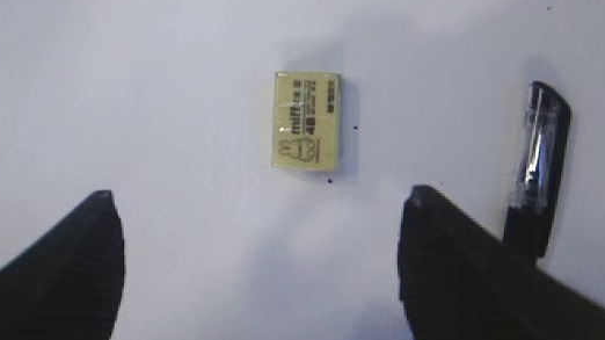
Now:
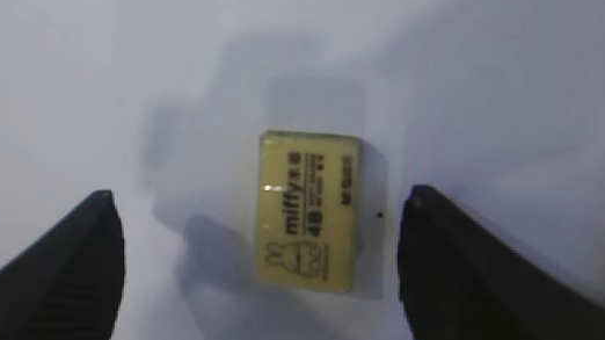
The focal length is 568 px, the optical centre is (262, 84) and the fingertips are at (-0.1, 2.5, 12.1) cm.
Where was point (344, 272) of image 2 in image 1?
[330, 157]
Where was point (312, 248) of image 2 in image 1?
[309, 142]
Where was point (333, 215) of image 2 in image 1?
[322, 119]
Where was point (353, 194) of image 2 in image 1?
[334, 106]
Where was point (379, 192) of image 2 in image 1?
[355, 111]
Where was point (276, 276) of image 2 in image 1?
[285, 161]
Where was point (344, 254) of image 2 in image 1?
[330, 145]
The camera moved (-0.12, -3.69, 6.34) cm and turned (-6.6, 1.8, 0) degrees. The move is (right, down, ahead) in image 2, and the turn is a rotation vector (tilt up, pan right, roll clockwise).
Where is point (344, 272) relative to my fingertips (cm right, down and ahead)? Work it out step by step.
In image 1: (330, 157)
Lens distortion: small
Corrected for the turn = (330, 157) rotated by (6.6, -1.8, 0) degrees = (311, 91)
Shift in y = 91 - 272 = -181 px
Pixels from centre = 91 - 84 = 7 px
Depth = (focal length * move down - pixels from centre * move ahead) / shift = (568 * (-3.69) - 7 * 6.34) / (-181) = (-2095.92 - 44.38) / (-181) = -2140.3 / (-181) = 11.8 cm
Right of the camera = (x - centre x) * depth / focal length = (344 - 262) * 11.8 / 568 = 1.7 cm
Down from the camera = (y - centre y) * depth / focal length = (272 - 84) * 11.8 / 568 = 3.9 cm
Offset = (right, down, depth) - fingertips = (1.7, 3.9, 11.8) - (-0.1, 2.5, 12.1) = (1.8, 1.4, -0.3) cm
Is that point where the fingertips would close? maybe
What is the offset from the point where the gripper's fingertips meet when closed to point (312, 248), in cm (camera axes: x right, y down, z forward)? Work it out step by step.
In image 1: (309, 142)
Lens distortion: small
Corrected for the turn = (309, 142) rotated by (6.6, -1.8, 0) degrees = (291, 76)
Shift in y = 76 - 248 = -172 px
Pixels from centre = 76 - 84 = -8 px
Depth = (focal length * move down - pixels from centre * move ahead) / shift = (568 * (-3.69) - (-8) * 6.34) / (-172) = (-2095.92 - (-50.72)) / (-172) = -2045.2 / (-172) = 11.9 cm
Right of the camera = (x - centre x) * depth / focal length = (312 - 262) * 11.9 / 568 = 1.0 cm
Down from the camera = (y - centre y) * depth / focal length = (248 - 84) * 11.9 / 568 = 3.4 cm
Offset = (right, down, depth) - fingertips = (1.0, 3.4, 11.9) - (-0.1, 2.5, 12.1) = (1.1, 0.9, -0.2) cm
Is that point where the fingertips would close? yes
